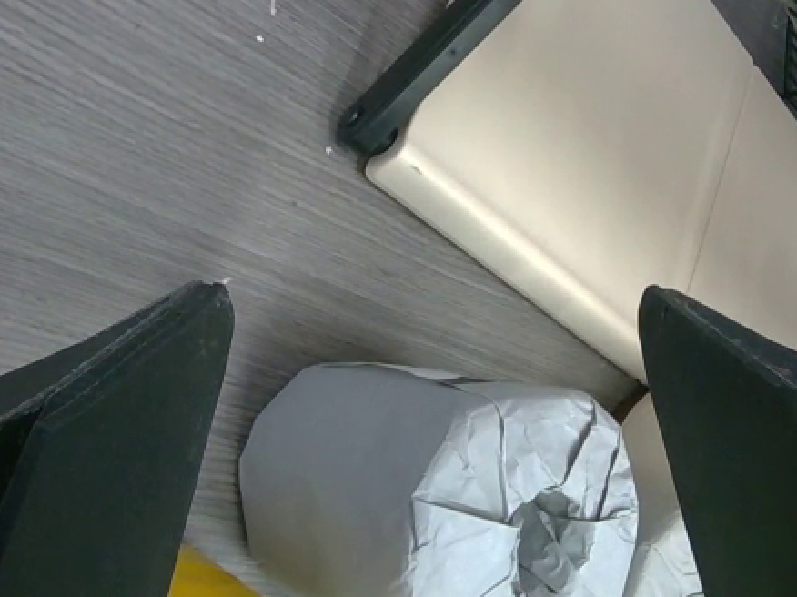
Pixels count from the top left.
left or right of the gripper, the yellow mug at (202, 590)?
left
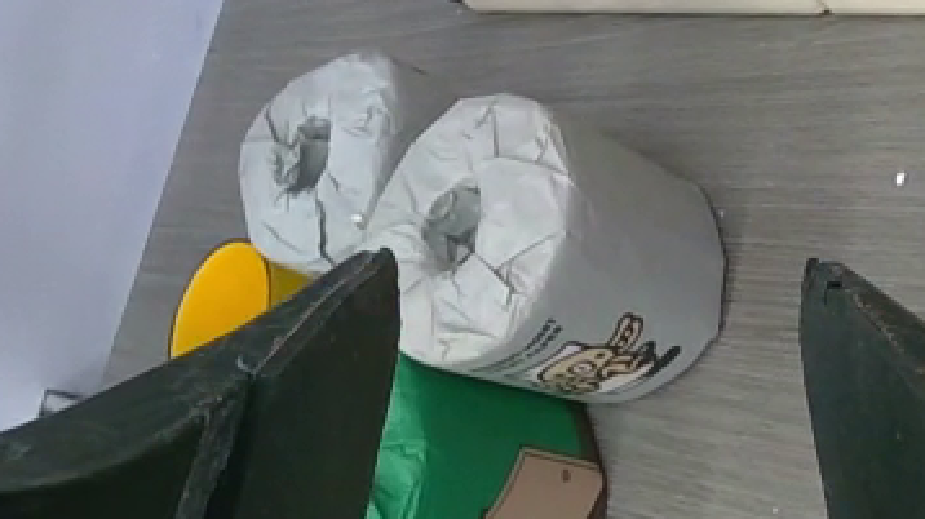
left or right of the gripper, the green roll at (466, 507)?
left
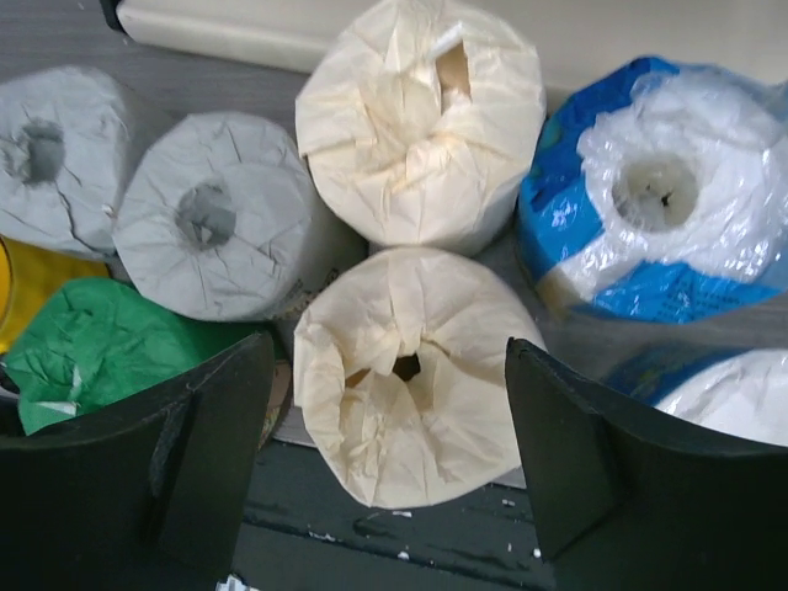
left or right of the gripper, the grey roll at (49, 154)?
left
